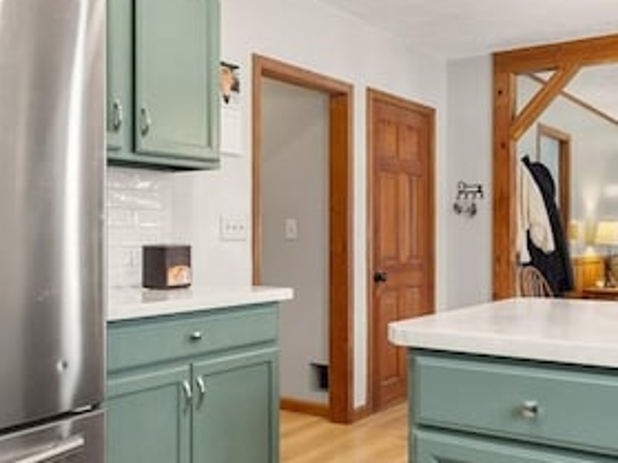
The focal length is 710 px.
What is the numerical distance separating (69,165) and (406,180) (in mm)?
3308

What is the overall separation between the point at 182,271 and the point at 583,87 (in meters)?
4.91

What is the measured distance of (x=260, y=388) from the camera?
9.09 ft

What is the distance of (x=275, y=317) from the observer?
2866mm

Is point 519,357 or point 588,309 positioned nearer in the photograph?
point 519,357

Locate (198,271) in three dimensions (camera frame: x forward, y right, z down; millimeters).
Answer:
(3335, -496, 183)

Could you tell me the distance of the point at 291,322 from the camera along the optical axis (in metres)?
4.67

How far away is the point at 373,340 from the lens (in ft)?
14.8

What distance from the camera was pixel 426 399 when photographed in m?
1.60

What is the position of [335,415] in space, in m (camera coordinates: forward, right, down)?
(4.36, 0.18, 1.12)

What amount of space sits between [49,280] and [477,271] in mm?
3854

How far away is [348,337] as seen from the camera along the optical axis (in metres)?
4.34

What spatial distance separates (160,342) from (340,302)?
6.94ft

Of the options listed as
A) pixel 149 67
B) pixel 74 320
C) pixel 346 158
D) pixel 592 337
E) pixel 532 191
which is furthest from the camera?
pixel 532 191

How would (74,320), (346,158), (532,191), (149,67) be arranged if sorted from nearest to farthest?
(74,320)
(149,67)
(346,158)
(532,191)

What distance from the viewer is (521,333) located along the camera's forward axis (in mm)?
1526

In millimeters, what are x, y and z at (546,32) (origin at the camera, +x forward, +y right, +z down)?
(4548, 1563, -1306)

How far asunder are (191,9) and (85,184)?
4.14 ft

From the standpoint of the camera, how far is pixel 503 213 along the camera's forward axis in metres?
5.00

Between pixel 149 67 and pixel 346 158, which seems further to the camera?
pixel 346 158

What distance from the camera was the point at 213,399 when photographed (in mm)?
2556

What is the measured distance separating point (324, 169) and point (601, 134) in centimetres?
496

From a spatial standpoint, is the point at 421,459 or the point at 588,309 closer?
the point at 421,459
